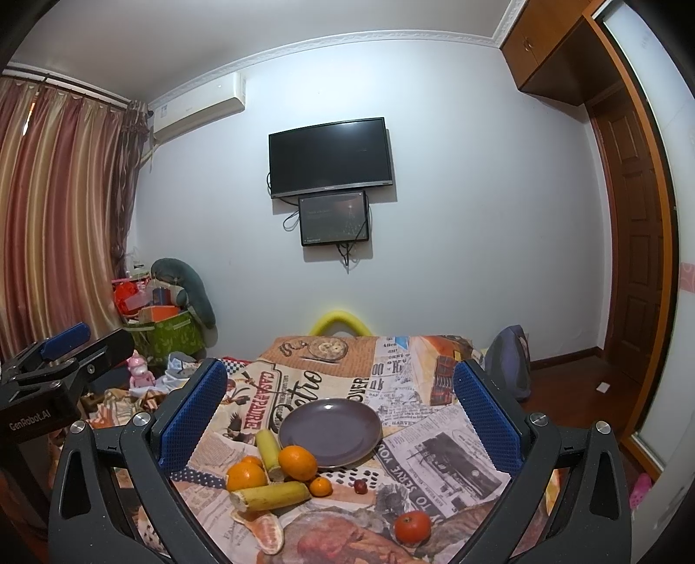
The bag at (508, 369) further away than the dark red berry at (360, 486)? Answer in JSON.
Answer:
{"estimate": true}
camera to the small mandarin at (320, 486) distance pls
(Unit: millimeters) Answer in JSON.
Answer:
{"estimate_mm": 312}
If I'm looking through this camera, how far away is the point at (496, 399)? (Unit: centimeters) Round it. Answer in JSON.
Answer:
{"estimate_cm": 8}
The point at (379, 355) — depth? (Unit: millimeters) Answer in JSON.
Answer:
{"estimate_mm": 786}
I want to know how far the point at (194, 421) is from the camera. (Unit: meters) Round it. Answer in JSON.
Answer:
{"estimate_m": 0.08}
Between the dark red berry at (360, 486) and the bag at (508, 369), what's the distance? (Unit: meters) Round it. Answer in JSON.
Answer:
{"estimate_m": 1.32}
